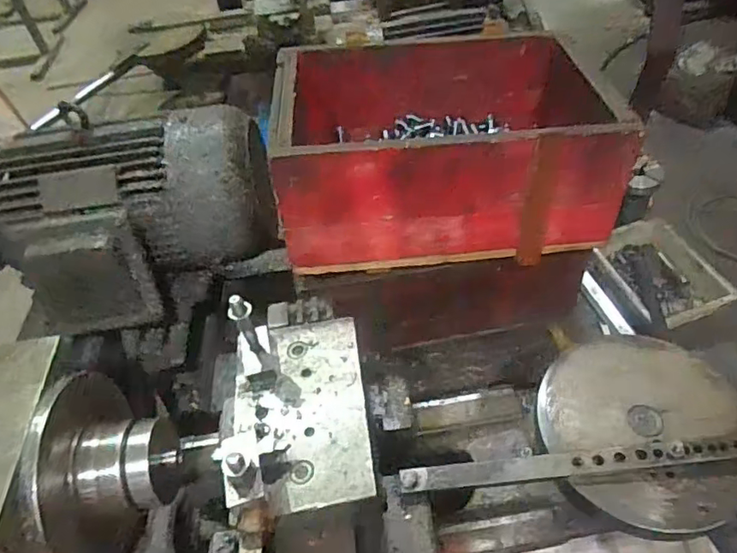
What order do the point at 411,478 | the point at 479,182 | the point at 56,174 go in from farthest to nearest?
the point at 56,174 > the point at 479,182 > the point at 411,478

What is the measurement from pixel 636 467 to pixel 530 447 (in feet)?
0.336

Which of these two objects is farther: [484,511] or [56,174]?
[56,174]

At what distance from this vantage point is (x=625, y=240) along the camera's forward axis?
808mm

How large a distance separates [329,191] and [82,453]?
0.296m

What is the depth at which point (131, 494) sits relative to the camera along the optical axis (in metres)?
0.415

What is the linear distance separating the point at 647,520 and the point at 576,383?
133mm

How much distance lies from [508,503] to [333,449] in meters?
0.175

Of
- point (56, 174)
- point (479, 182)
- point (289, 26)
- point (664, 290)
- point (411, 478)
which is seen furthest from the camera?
point (289, 26)

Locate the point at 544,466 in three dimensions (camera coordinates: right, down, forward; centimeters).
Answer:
(15.0, 16.1, 46.6)

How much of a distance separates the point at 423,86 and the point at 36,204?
1.538 feet

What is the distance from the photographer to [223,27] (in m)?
1.256

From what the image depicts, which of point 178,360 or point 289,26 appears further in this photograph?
point 289,26

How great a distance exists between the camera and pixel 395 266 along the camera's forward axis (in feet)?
2.006

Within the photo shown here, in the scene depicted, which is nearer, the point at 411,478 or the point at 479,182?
the point at 411,478

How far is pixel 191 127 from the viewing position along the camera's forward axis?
0.648 m

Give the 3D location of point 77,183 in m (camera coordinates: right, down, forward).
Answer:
(-0.313, -0.101, 0.622)

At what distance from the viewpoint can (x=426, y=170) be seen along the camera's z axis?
1.710ft

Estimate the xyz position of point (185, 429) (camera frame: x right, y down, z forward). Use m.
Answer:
(-0.239, 0.200, 0.745)

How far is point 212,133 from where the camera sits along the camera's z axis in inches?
25.40

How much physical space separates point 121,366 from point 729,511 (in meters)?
0.666

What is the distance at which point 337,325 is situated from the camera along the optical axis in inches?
21.41

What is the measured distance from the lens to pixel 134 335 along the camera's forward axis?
2.325 feet
